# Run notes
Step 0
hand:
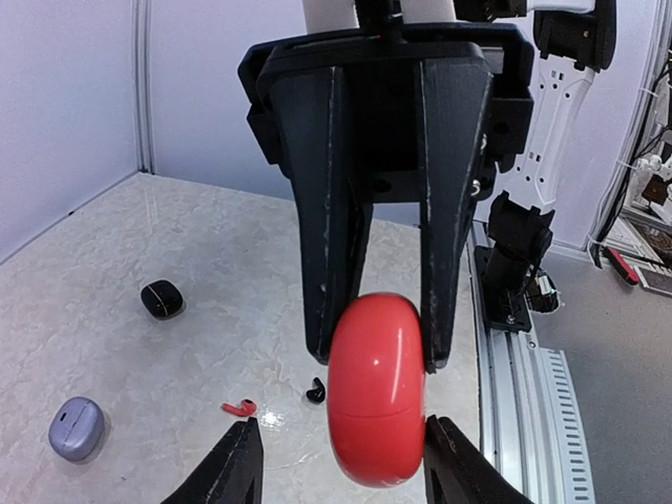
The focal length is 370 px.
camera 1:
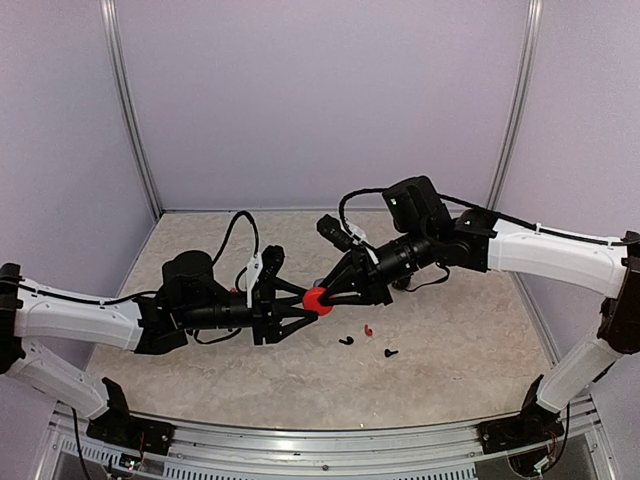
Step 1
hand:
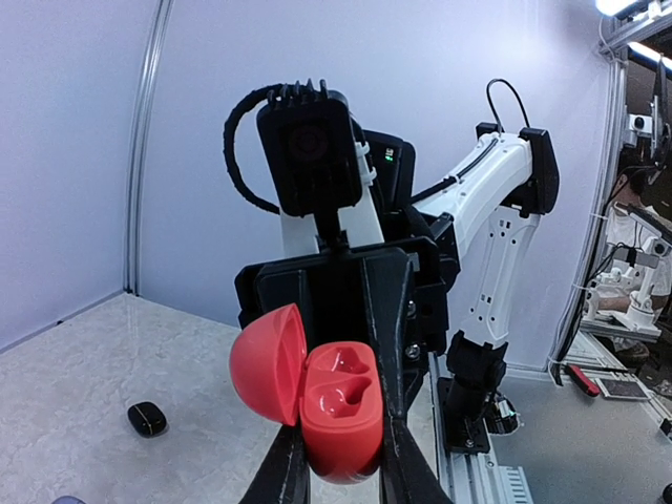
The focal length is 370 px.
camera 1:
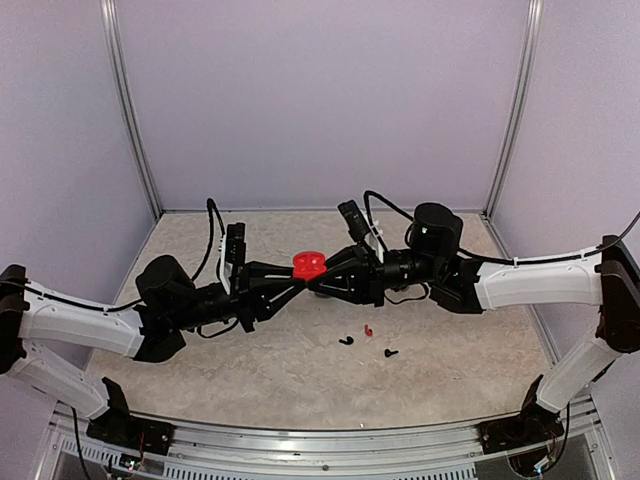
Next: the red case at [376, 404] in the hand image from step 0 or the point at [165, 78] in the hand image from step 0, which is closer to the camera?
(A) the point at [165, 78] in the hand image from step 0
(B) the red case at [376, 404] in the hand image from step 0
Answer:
B
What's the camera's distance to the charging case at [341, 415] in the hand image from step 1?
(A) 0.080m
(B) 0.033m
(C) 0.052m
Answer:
A
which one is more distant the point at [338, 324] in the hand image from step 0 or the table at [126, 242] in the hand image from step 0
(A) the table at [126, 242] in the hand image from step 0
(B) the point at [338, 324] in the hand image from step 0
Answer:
A
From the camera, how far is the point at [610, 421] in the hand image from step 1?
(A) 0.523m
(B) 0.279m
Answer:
A
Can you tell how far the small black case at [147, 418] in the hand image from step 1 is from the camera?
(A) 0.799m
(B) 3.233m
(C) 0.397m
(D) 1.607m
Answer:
C
